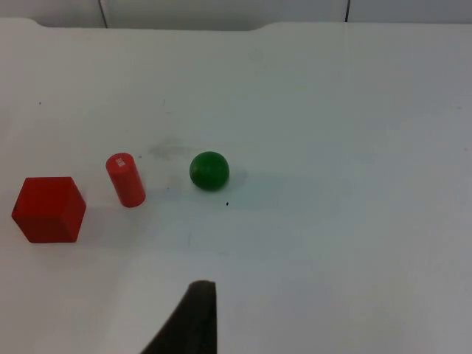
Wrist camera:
Give the red cylinder's coordinates in the camera frame, in centimetres, with axes x right, y down, z forward. Answer: (-11.5, -2.1, 46.1)
Tell me the x, y and z of the green ball as seen from the camera, in centimetres, with x right, y down, z forward. Answer: (-2.8, -2.6, 49.1)
